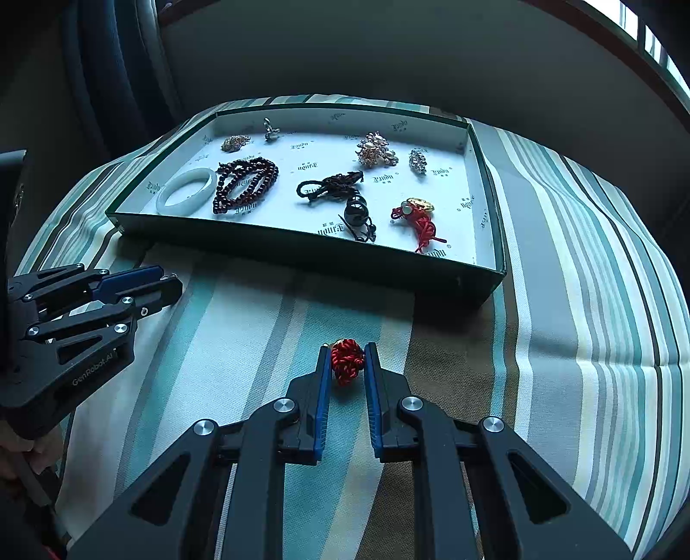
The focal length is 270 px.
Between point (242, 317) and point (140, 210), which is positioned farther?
point (140, 210)

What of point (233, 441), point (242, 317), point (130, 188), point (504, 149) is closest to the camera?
point (233, 441)

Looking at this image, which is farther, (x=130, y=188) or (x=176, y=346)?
(x=130, y=188)

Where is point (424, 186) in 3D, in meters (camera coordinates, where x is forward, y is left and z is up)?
(0.209, -0.066, 0.088)

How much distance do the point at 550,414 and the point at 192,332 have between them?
221mm

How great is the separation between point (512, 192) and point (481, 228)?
103 mm

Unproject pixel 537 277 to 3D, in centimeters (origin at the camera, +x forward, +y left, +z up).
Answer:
(15.8, -14.1, 0.8)

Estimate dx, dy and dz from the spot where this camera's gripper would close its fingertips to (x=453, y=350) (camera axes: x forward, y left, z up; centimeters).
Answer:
(0.4, -5.6, 0.3)

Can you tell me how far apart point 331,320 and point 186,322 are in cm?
9.5

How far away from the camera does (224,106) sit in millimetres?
428

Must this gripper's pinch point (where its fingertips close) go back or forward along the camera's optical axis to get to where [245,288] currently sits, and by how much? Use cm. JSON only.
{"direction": "forward", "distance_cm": 2.9}

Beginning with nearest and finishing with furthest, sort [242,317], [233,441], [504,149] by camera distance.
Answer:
[233,441] < [242,317] < [504,149]

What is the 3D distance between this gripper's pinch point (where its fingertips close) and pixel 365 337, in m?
0.02

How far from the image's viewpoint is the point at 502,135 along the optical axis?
13.16 inches

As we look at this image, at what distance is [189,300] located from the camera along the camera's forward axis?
154mm

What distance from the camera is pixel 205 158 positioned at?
0.26 metres

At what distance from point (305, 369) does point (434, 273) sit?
0.273 feet

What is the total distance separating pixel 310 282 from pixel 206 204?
135mm

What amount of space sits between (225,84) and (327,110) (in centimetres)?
65.1

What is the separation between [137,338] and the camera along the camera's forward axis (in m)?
0.14

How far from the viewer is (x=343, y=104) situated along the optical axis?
0.806 ft

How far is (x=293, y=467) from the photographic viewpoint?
0.10 metres

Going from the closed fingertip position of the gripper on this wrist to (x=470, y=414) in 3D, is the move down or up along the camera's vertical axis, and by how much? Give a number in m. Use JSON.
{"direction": "down", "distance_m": 0.028}

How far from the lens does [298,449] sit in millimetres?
63

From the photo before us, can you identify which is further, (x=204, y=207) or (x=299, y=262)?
(x=204, y=207)

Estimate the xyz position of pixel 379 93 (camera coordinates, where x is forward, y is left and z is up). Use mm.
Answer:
(552, -84, 515)

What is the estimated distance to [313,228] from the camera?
183mm
